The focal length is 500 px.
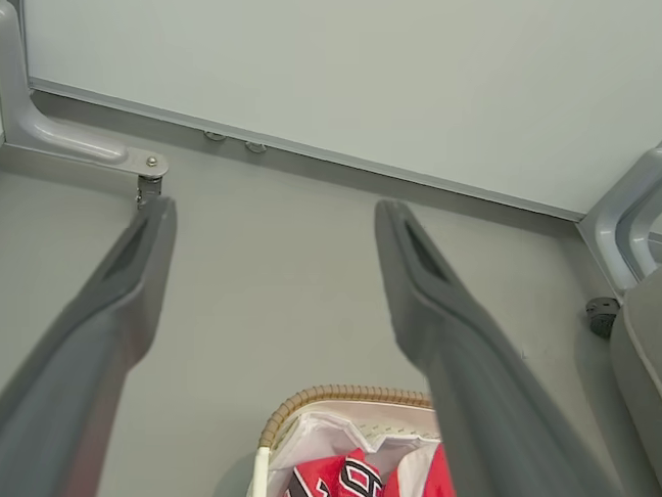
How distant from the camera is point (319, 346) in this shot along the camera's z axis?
644mm

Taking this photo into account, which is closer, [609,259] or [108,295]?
[108,295]

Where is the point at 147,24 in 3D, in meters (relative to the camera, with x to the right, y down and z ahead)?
(-0.236, -0.292, 0.597)

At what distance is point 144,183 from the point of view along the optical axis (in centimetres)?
63.3

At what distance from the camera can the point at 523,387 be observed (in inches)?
2.85

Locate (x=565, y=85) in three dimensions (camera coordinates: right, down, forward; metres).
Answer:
(0.325, -0.228, 0.715)

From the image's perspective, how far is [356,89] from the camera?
0.695m

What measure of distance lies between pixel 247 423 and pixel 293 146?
407 mm

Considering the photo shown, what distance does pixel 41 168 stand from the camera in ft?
2.133

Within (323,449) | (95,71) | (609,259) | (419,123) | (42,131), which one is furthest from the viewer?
(609,259)

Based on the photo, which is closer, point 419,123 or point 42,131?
point 42,131

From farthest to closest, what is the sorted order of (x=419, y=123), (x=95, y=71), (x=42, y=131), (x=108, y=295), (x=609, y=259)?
(x=609, y=259) > (x=419, y=123) > (x=95, y=71) > (x=42, y=131) > (x=108, y=295)

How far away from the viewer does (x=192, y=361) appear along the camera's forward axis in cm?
57.1

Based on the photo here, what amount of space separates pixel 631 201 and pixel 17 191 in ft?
3.089

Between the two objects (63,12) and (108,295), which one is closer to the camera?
(108,295)

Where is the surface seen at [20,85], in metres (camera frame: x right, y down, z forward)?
(-0.359, -0.188, 0.520)

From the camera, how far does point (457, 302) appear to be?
0.082 meters

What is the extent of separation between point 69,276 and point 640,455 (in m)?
0.758

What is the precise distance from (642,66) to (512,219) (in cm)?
33.6

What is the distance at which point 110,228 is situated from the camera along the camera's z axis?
63.5 centimetres

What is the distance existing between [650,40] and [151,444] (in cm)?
77.5

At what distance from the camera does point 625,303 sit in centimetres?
72.2

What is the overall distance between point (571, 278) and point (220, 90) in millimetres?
660
